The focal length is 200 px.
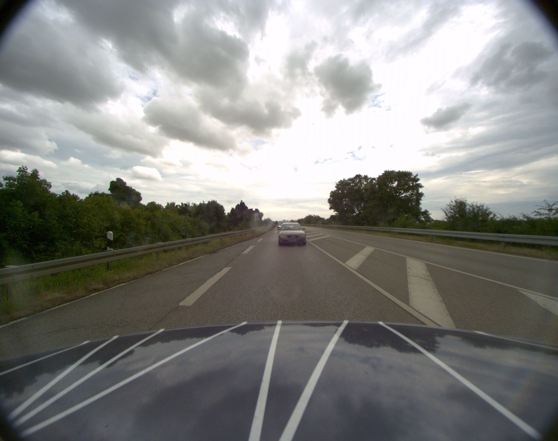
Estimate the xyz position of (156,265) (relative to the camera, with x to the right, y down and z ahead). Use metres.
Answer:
(-4.51, 1.54, 7.15)

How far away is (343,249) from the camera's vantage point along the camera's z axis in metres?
10.8

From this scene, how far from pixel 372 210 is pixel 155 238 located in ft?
88.6

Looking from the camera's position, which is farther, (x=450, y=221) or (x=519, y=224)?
(x=450, y=221)

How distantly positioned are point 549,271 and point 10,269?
22.2 metres

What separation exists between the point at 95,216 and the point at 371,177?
36.8 m

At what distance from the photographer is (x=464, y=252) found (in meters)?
8.89

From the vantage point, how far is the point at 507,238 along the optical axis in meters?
8.29

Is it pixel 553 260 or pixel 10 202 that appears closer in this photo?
pixel 553 260

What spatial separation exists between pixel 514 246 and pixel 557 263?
167 inches

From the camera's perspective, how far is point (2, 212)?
11818mm

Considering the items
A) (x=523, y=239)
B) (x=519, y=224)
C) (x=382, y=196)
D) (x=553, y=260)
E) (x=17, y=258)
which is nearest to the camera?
(x=553, y=260)

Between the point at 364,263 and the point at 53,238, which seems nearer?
the point at 364,263

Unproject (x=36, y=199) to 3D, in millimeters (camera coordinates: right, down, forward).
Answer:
(-14541, -1370, 11685)

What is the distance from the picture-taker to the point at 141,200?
81.8ft

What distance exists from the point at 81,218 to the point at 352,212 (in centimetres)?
3354

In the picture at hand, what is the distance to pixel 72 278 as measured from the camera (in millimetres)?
5277

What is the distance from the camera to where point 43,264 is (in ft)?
37.3

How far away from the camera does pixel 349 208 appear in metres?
36.8

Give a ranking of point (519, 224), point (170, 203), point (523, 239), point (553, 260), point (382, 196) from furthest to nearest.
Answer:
point (170, 203) > point (382, 196) > point (519, 224) > point (523, 239) > point (553, 260)

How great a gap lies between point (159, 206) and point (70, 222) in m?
52.6

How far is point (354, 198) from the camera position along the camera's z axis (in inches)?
1303

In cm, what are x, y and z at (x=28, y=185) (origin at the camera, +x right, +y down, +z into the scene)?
(-1454, -214, 1134)
